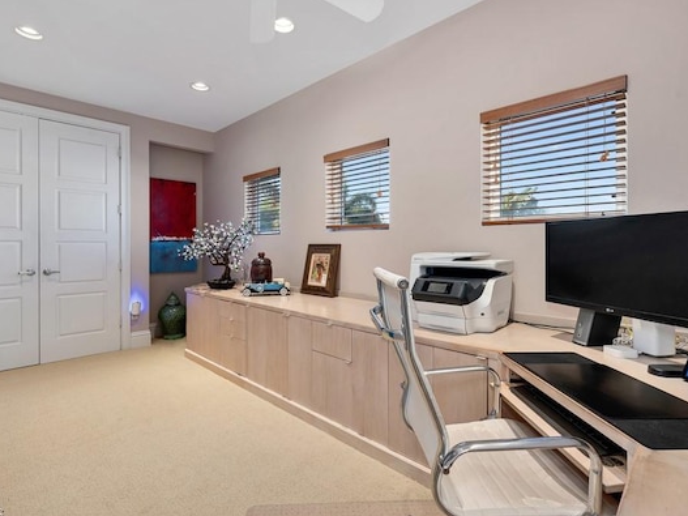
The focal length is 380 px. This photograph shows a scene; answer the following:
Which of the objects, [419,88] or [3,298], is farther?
[3,298]

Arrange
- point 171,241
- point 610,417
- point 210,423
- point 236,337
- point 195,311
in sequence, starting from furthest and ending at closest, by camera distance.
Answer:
point 171,241 → point 195,311 → point 236,337 → point 210,423 → point 610,417

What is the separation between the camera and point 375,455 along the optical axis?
2.18 metres

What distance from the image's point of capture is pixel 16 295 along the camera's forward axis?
11.7 feet

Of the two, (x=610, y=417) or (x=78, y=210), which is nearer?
(x=610, y=417)

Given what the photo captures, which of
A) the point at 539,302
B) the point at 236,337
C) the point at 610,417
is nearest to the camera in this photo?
the point at 610,417

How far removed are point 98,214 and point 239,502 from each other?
3597mm

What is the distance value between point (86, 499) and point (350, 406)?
1.41 m

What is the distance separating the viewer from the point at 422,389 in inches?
42.8

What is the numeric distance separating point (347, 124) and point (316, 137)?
401mm

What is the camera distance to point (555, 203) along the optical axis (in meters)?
2.10

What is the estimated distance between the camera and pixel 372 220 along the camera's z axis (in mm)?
3048

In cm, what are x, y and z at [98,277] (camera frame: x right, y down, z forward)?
(-274, 21, 411)

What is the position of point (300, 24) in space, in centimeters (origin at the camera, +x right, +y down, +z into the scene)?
(-30, -158, 251)

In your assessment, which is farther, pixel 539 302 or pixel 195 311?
pixel 195 311

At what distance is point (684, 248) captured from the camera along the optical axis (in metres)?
1.33

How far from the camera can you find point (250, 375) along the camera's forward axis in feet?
10.3

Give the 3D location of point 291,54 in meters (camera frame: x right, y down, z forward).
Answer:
(-0.41, -1.60, 2.91)

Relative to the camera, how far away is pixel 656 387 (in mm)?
1213

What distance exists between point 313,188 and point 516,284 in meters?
1.99

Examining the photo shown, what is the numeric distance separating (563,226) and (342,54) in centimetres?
213

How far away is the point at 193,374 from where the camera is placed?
3.54 metres

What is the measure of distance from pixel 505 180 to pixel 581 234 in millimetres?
710
